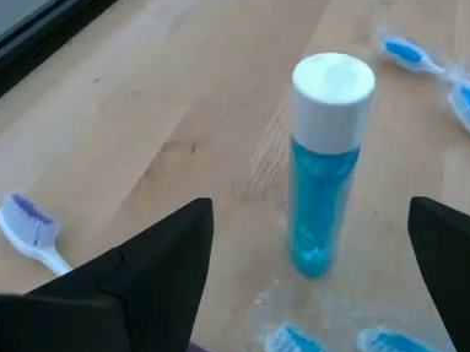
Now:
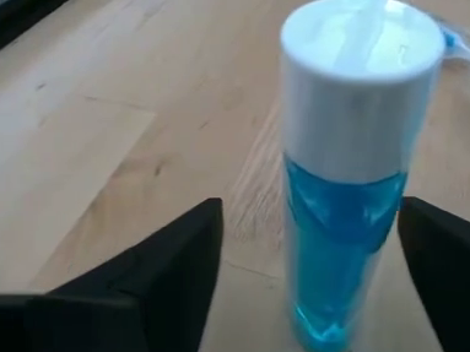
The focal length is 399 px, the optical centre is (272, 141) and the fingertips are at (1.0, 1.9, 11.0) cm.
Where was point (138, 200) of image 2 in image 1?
[179, 171]
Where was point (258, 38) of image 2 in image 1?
[269, 47]
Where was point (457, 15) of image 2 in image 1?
[430, 33]
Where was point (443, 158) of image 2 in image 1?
[409, 146]
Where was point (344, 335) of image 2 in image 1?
[323, 257]
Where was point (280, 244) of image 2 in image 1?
[284, 203]
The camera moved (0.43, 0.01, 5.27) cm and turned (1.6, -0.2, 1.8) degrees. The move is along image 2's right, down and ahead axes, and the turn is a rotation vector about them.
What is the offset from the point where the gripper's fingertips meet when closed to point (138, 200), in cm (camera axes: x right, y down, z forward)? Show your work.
Match in image 1: (179, 171)
Lens distortion: small
Corrected for the turn = (179, 171) rotated by (-1.6, 0.2, -1.8) degrees = (181, 185)
Parallax in x = 181 − 138 = 43 px
Pixels from centre = 181 − 272 = -91 px
Depth = (focal length × move right − pixels from centre × move ahead) ÷ parallax = (399 × 0.43 − (-91) × 5.27) ÷ 43 = (171.57 − (-479.57)) ÷ 43 = 651.14 ÷ 43 = 15.1 cm
Right of the camera = (x − centre x) × depth ÷ focal length = (138 − 272) × 15.1 ÷ 399 = -5.1 cm
Down from the camera = (y − centre y) × depth ÷ focal length = (200 − 141) × 15.1 ÷ 399 = 2.2 cm
From the fingertips = (right, down, depth) − fingertips = (-5.1, 2.2, 15.1) − (1.0, 1.9, 11.0) = (-6.1, 0.3, 4.1) cm
Between the fingers? no
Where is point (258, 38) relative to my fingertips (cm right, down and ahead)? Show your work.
Match in image 1: (269, 47)
Lens distortion: small
Corrected for the turn = (269, 47) rotated by (-1.6, 0.2, -1.8) degrees = (268, 59)
Parallax in y = 59 − 38 = 21 px
Pixels from centre = 59 − 141 = -82 px
Depth = (focal length × move down − pixels from centre × move ahead) ÷ parallax = (399 × 0.01 − (-82) × 5.27) ÷ 21 = (3.99 − (-432.14)) ÷ 21 = 436.13 ÷ 21 = 20.8 cm
Right of the camera = (x − centre x) × depth ÷ focal length = (258 − 272) × 20.8 ÷ 399 = -0.7 cm
Down from the camera = (y − centre y) × depth ÷ focal length = (38 − 141) × 20.8 ÷ 399 = -5.4 cm
From the fingertips = (right, down, depth) − fingertips = (-0.7, -5.4, 20.8) − (1.0, 1.9, 11.0) = (-1.7, -7.3, 9.8) cm
Between the fingers? no
